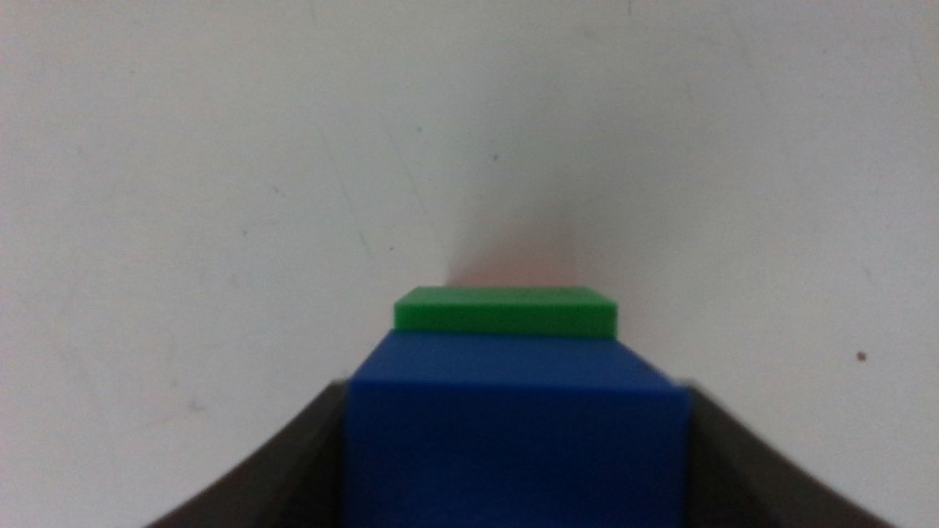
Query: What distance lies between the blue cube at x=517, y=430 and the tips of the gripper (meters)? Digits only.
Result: 0.026
